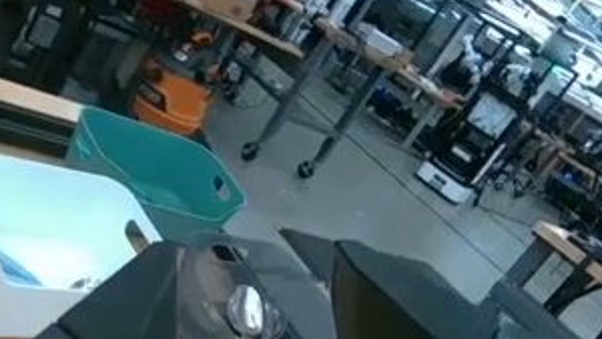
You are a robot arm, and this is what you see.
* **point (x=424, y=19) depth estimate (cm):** 577.4
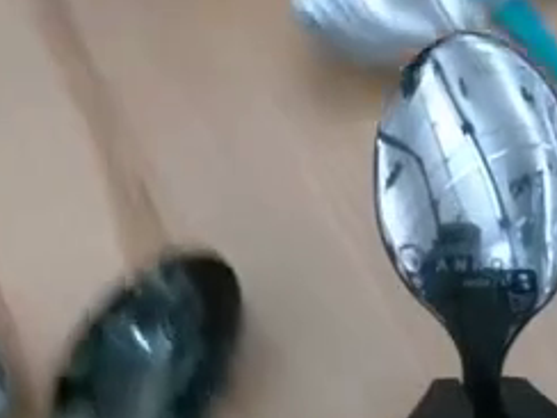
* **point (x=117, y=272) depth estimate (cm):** 21.4
